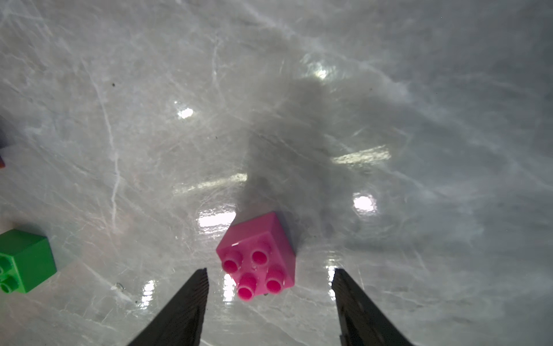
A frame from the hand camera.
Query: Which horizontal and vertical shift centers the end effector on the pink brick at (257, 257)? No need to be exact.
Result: Left: 1 centimetre, up: 1 centimetre.
